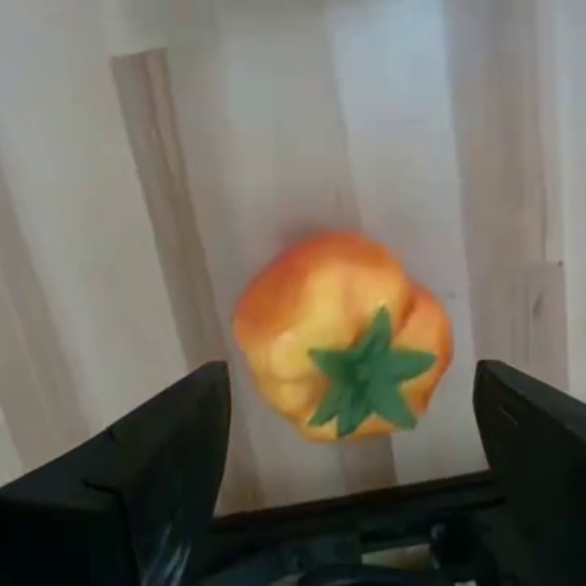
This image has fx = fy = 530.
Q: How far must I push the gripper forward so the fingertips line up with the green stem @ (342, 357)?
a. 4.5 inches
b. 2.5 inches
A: b
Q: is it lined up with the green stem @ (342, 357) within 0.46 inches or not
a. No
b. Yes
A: a
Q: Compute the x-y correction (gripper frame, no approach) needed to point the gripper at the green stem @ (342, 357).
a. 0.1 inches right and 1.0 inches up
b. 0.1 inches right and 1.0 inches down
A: b
